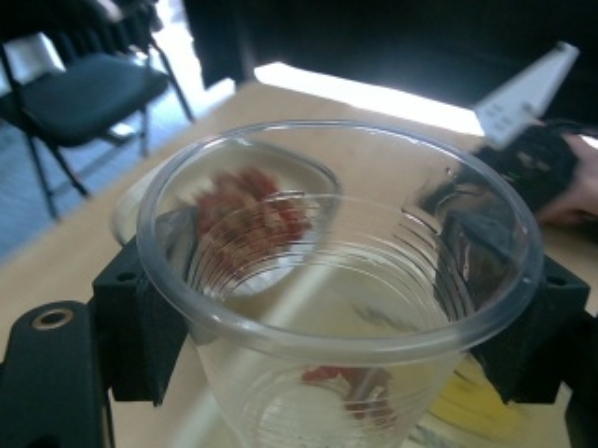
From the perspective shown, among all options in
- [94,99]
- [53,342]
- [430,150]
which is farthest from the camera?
[94,99]

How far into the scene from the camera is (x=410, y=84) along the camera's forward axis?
1.36 m

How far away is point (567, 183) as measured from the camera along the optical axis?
0.34 meters

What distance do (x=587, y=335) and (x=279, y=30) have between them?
1.70 meters

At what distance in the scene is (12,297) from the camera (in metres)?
0.40

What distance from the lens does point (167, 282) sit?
6.8cm

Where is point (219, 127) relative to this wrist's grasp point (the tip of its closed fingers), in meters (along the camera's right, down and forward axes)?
(-0.123, -0.150, 0.484)

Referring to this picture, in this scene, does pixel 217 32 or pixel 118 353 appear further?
pixel 217 32

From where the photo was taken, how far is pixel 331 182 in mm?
133

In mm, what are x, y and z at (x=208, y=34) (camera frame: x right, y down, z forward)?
(-331, -693, 1464)

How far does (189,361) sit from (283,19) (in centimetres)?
150.3

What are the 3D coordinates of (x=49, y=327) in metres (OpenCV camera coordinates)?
(-0.040, 0.017, 0.063)

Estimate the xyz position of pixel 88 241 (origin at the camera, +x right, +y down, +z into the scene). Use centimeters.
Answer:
(-23.9, 2.0, 45.1)

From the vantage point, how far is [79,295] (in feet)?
1.31

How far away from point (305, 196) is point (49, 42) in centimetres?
197.3

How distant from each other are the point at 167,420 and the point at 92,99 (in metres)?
0.96

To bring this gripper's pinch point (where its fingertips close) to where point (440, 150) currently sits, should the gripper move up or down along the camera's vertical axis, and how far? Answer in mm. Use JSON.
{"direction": "up", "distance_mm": 27}

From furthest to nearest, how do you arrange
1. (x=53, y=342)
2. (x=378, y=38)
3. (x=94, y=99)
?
(x=378, y=38), (x=94, y=99), (x=53, y=342)

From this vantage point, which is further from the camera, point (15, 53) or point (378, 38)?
point (15, 53)

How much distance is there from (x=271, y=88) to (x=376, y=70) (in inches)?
34.19

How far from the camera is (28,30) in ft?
2.64

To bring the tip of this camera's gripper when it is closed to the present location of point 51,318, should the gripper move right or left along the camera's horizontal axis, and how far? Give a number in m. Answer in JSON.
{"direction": "left", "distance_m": 0.047}

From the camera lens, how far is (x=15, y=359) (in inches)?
2.23

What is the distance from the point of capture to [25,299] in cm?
40.0

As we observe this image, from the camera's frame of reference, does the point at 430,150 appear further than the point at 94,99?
No

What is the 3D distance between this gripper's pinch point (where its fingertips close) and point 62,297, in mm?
382

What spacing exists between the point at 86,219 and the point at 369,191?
444 millimetres
